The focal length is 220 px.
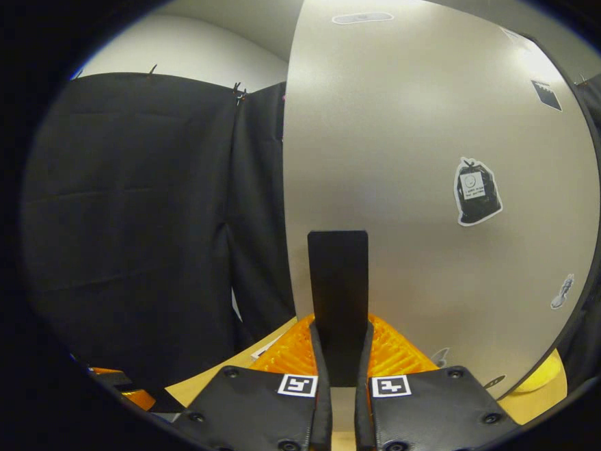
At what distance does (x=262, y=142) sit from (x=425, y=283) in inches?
45.48

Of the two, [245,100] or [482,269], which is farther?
[245,100]

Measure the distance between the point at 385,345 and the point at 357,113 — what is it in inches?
6.78

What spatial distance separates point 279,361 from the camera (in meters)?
0.087

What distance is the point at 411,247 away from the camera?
0.135m

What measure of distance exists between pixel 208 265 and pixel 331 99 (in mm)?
1088

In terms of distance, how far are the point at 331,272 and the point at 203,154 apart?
3.902 ft

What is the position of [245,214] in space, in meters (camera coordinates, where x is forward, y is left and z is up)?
(1.135, 0.294, 0.064)

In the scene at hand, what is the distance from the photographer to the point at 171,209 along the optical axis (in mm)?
927

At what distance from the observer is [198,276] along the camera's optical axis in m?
0.998

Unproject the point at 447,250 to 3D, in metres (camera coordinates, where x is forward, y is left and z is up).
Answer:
(0.126, -0.102, -0.021)

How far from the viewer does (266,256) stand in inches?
43.60

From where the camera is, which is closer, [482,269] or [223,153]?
[482,269]

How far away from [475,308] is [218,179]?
4.016 feet

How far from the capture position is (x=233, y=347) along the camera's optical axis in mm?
1031

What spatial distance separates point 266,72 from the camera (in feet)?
5.610

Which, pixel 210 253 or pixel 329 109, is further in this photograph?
pixel 210 253

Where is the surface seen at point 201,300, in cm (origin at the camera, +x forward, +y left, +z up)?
(98.2, 52.8, -42.4)

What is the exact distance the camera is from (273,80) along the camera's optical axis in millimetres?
1787

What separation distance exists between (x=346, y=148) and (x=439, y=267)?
118mm

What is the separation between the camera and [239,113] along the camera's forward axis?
1179mm
